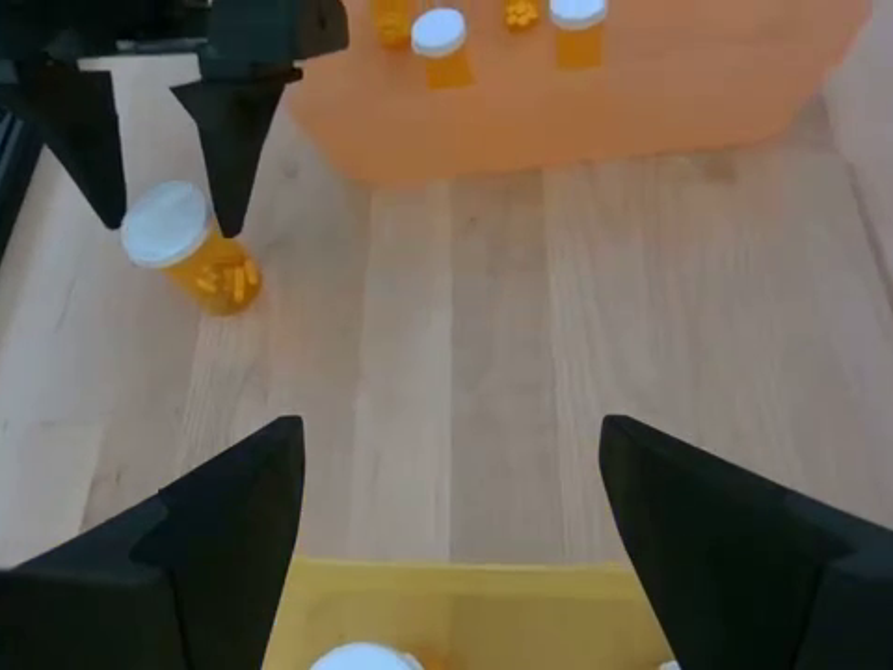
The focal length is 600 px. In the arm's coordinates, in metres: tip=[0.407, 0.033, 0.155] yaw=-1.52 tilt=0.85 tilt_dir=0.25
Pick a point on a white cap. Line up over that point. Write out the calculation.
White cap: pixel (162, 233)
Where the gripper would land: (515, 561)
Gap right in the picture ≈ -0.142 m
Gap up in the picture ≈ 0.138 m
Picture right, in the arm's axes = (cos(yaw), sin(yaw)) = (cos(-1.52), sin(-1.52)) = (0.051, -0.999)
Picture up, in the arm's axes = (-sin(yaw), cos(yaw)) = (0.999, 0.051)
Move = gap right · picture right + gap up · picture up = -0.142 · (0.051, -0.999) + 0.138 · (0.999, 0.051) = (0.131, 0.149) m
New position = tip + move = (0.407, 0.033) + (0.131, 0.149) = (0.538, 0.182) m
Distance to move = √(0.131² + 0.149²) = 0.198 m
Already lined up (within 0.02 m)? 0.198 ≥ 0.02, so no
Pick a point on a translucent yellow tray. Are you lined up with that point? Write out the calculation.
Translucent yellow tray: pixel (473, 616)
Where the gripper would land: (515, 561)
Gap right in the picture ≈ -0.018 m
Gap up in the picture ≈ -0.020 m
Picture right, in the arm's axes = (cos(yaw), sin(yaw)) = (cos(-1.52), sin(-1.52)) = (0.051, -0.999)
Picture up, in the arm's axes = (-sin(yaw), cos(yaw)) = (0.999, 0.051)
Move = gap right · picture right + gap up · picture up = -0.018 · (0.051, -0.999) + (-0.020) · (0.999, 0.051) = (-0.021, 0.017) m
New position = tip + move = (0.407, 0.033) + (-0.021, 0.017) = (0.386, 0.050) m
Distance to move = √((-0.021)² + 0.017²) = 0.027 m
Lined up (within 0.02 m)? 0.027 ≥ 0.02, so no
